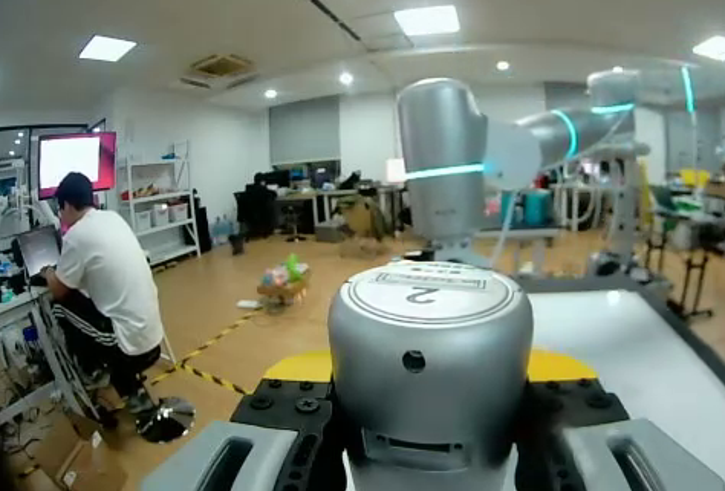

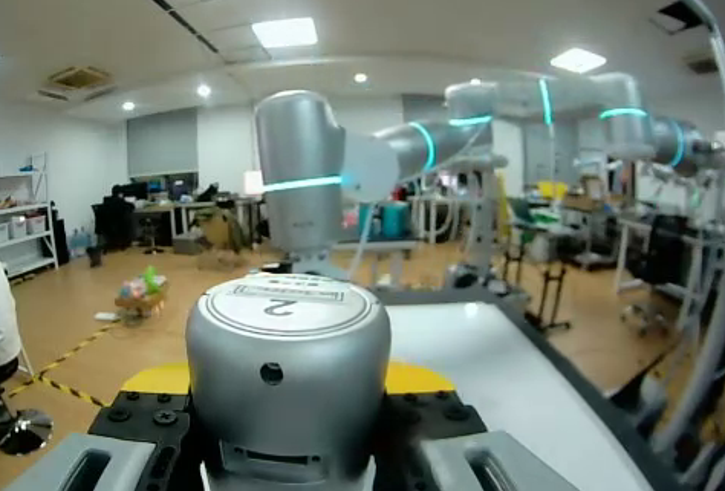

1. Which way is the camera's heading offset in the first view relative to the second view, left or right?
Left.
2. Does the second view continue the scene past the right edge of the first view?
Yes.
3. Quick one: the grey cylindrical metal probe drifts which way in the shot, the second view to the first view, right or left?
Right.
